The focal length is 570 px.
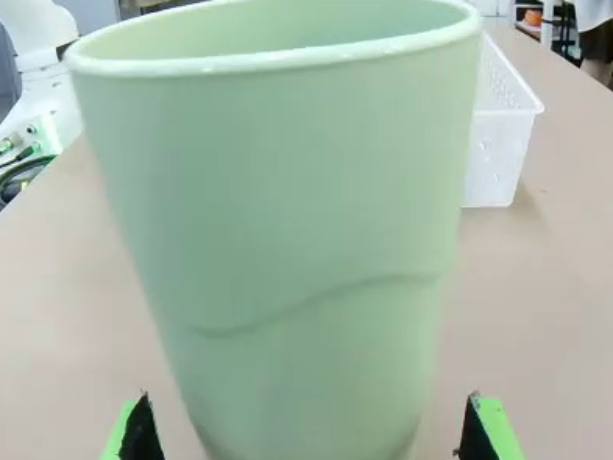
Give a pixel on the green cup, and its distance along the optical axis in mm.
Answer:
(283, 242), 92 mm

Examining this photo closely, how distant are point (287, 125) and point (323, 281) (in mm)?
30

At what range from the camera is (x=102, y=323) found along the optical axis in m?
0.284

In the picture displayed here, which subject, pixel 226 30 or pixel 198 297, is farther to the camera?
pixel 226 30

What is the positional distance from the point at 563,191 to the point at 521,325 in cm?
15.7

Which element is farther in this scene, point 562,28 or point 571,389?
point 562,28

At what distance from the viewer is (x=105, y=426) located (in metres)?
0.222

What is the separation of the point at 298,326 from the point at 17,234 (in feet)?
1.135

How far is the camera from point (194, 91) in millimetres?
78

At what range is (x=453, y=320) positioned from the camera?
0.874 ft

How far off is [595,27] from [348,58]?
7.428ft

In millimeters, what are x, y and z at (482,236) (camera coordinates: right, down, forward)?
(106, 3, 330)

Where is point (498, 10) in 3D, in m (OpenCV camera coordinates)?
(1.372, -1.584, 3.717)

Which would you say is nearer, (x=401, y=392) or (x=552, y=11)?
(x=401, y=392)

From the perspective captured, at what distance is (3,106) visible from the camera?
12.709ft

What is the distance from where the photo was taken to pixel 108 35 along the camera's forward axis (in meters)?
0.120

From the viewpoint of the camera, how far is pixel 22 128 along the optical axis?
2.695 feet

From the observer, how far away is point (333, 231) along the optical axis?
93 millimetres
